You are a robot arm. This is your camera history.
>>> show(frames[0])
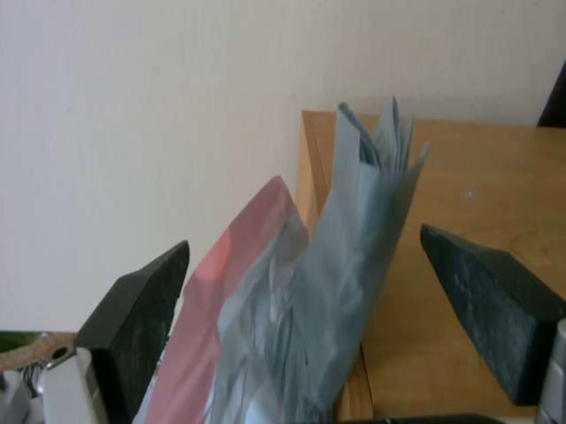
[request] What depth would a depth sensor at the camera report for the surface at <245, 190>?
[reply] It's roughly 507 mm from the lens.
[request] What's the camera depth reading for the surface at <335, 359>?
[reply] It's 139 mm away.
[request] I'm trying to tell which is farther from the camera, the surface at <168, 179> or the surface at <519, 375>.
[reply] I'd go with the surface at <168, 179>.
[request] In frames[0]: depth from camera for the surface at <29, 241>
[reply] Roughly 531 mm from the viewpoint.
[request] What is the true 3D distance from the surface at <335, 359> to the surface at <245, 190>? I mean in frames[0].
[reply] Roughly 388 mm in a straight line.
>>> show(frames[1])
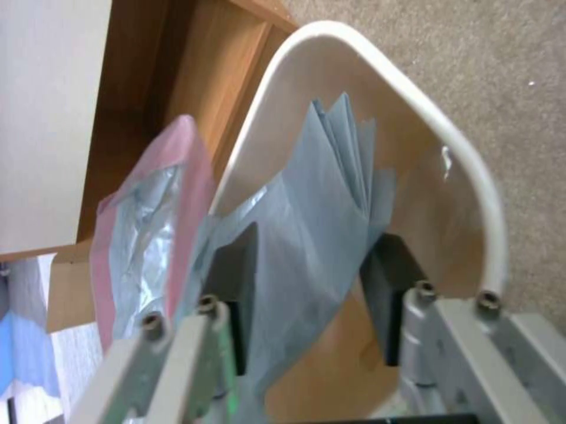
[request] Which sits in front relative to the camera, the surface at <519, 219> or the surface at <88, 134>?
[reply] The surface at <519, 219> is in front.
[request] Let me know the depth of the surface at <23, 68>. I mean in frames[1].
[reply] Its depth is about 312 mm.
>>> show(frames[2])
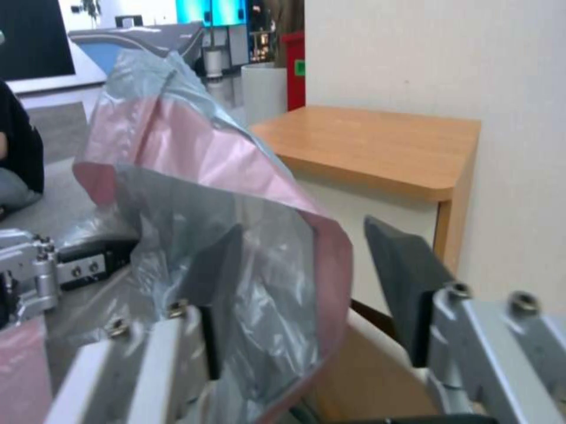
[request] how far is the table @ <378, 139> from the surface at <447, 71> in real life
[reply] They're about 238 mm apart.
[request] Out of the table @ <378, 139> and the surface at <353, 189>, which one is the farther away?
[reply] It would be the table @ <378, 139>.
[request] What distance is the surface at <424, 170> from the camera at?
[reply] It's about 384 mm away.
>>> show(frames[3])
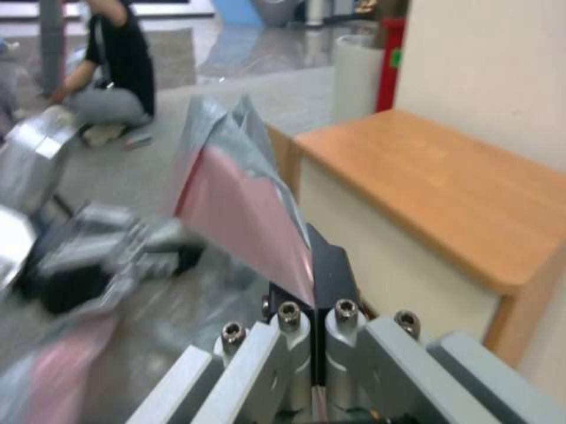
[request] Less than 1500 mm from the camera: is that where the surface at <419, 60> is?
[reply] yes
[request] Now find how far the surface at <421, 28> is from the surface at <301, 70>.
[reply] Close to 2430 mm.
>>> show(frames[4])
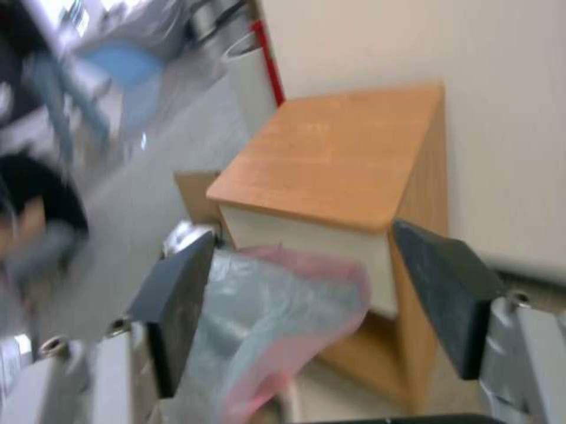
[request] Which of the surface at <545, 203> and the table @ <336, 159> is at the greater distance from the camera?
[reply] The surface at <545, 203>, by depth.
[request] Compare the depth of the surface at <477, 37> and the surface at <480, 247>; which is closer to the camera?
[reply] The surface at <477, 37> is nearer.
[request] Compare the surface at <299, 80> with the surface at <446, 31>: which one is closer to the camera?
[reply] The surface at <446, 31> is closer.
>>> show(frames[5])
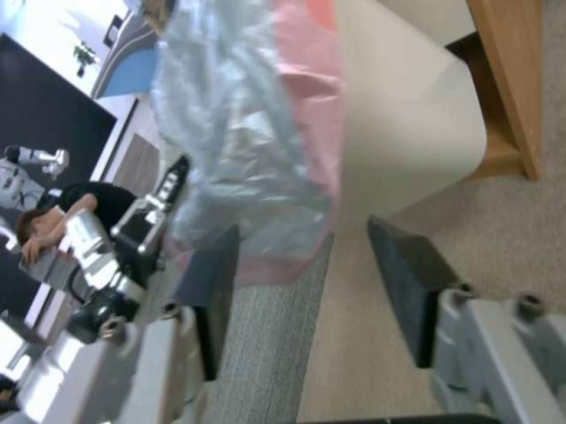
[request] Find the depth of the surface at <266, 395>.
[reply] I'd say 738 mm.
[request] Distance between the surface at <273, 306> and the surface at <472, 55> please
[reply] About 669 mm apart.
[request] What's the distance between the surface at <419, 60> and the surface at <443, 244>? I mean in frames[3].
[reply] The distance is about 477 mm.
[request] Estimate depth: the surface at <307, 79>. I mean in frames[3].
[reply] It's about 2733 mm away.
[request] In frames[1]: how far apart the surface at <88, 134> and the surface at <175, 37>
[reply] Somewhere around 316 mm.
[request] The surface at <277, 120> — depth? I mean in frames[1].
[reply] Close to 224 mm.
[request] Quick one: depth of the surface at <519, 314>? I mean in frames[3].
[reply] Depth: 359 mm.
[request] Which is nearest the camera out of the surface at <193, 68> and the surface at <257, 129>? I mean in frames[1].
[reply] the surface at <257, 129>
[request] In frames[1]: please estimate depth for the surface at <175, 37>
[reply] Approximately 632 mm.
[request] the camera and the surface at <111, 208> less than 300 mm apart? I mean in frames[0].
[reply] no
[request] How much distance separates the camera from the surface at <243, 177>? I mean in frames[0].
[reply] Somewhere near 498 mm.
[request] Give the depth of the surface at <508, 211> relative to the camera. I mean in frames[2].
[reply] The camera is 614 mm from the surface at <508, 211>.
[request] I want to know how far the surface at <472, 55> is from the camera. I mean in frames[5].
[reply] It's 586 mm away.
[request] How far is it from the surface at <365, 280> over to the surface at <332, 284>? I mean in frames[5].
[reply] The distance is about 96 mm.
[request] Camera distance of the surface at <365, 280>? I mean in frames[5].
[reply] Looks like 660 mm.
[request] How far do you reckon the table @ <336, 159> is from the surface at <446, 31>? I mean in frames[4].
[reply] About 298 mm.
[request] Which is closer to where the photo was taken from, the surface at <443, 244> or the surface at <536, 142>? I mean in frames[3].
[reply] The surface at <443, 244> sits closer.
